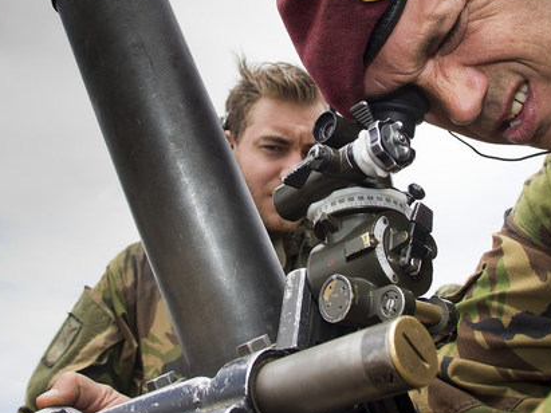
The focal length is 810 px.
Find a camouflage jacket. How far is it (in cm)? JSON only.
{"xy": [126, 325], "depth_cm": 127.1}
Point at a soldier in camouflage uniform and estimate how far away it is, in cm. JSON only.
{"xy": [128, 284], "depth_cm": 129.4}
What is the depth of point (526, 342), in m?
0.693
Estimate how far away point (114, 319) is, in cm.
125.7
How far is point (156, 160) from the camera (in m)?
0.607
